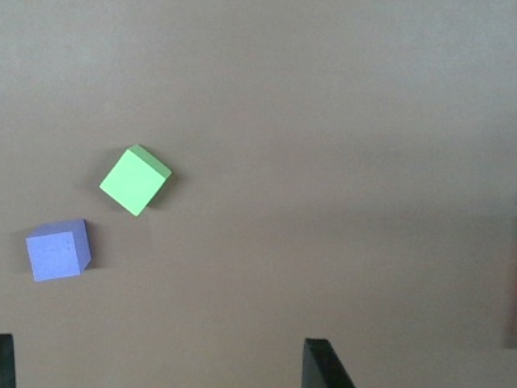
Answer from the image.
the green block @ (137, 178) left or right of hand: left
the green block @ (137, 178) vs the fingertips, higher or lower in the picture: higher
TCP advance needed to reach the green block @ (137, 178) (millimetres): 440
